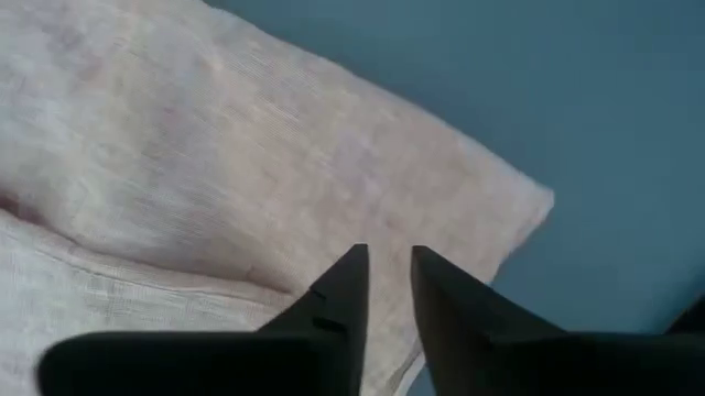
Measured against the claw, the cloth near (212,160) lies left.
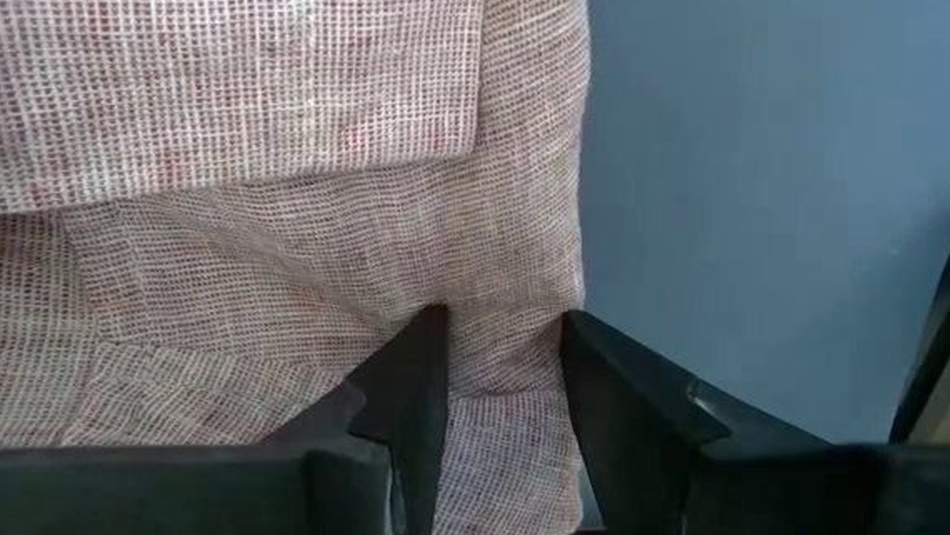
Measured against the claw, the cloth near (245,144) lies left.
